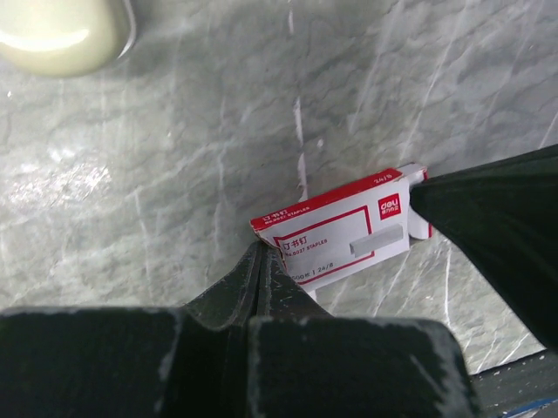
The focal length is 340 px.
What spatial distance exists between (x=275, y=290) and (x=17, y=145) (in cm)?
9.8

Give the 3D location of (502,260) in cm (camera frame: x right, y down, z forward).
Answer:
(8.1, 1.8, 12.2)

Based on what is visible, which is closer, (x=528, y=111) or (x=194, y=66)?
(x=194, y=66)

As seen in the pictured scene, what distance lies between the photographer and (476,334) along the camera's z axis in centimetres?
22.7

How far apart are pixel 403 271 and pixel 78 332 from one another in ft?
0.571

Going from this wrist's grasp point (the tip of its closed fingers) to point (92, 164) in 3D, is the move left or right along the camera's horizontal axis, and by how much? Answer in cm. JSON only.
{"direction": "left", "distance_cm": 6.0}

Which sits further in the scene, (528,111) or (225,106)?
(528,111)

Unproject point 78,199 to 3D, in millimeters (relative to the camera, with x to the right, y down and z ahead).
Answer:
(-73, -4, 124)

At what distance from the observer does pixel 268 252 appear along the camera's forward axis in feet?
0.422

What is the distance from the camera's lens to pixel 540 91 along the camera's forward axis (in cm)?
15.6

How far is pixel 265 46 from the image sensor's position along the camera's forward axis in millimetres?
118

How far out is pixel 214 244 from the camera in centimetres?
14.6

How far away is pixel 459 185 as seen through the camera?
0.127 metres

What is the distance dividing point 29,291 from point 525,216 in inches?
7.15

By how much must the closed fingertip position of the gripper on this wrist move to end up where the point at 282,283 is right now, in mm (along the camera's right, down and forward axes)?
(7, 3, -52)

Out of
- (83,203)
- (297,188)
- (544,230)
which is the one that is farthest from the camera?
(297,188)

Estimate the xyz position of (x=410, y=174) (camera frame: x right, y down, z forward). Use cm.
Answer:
(5.7, -1.6, 14.7)

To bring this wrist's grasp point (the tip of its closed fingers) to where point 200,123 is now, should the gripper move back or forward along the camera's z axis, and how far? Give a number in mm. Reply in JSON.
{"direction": "back", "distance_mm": 26}

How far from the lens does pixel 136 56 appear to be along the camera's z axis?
110mm

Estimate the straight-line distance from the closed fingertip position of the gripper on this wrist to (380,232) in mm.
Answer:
52

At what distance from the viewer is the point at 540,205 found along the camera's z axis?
101 mm

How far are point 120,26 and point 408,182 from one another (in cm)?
11.9

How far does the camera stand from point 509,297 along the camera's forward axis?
0.395 ft

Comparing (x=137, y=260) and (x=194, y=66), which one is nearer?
(x=194, y=66)

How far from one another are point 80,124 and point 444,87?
14.1 centimetres

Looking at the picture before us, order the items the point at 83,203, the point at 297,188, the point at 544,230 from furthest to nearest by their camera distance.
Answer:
1. the point at 297,188
2. the point at 83,203
3. the point at 544,230
